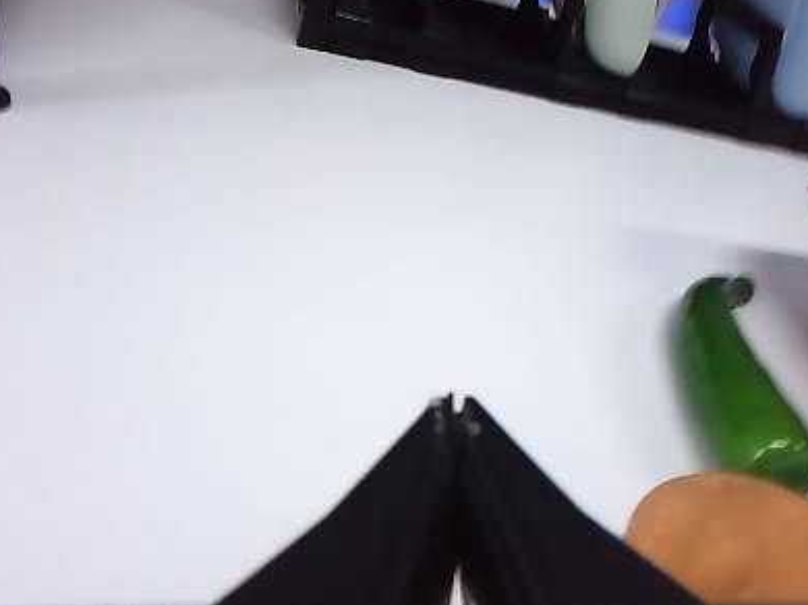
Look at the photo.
Query: pointing at the tan potato: required horizontal and vertical move
Use centimetres.
Result: right by 6.5, down by 6.8
Query: How far to go forward till I'm level with the tan potato? Use centimetres. Number only.
Result: 6.4
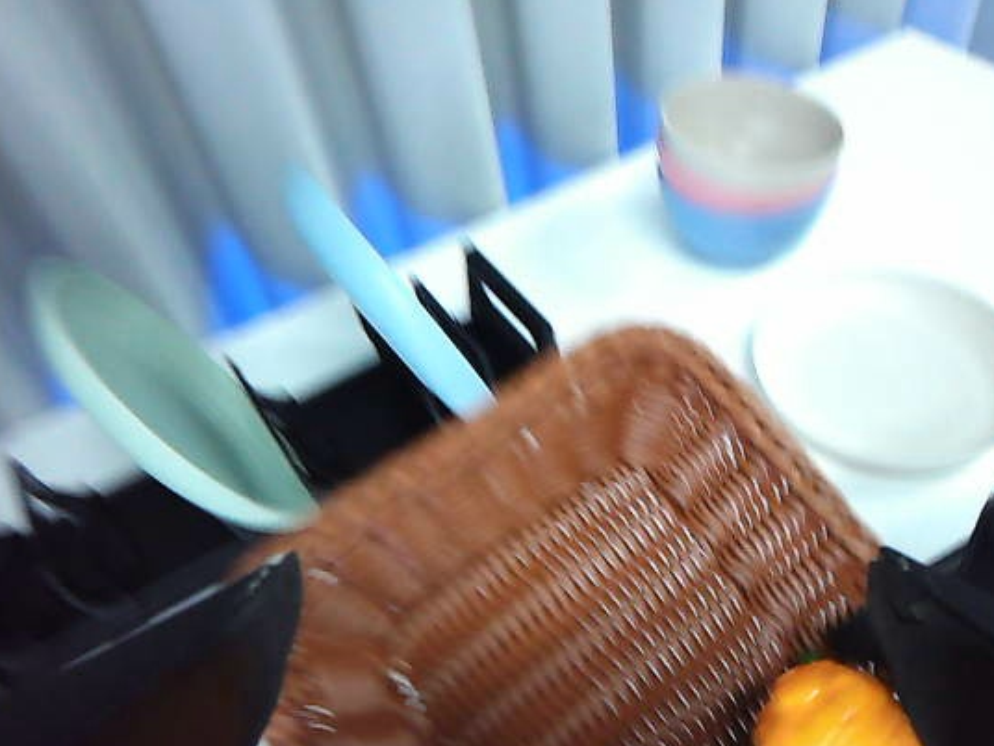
Query: pointing at the basket at <560, 602>: required horizontal and vertical move
Use centimetres.
Result: left by 1.4, down by 15.8
Query: How far to go forward till I'm level with the basket at <560, 602>? Use centimetres. Number only.
Result: 23.4
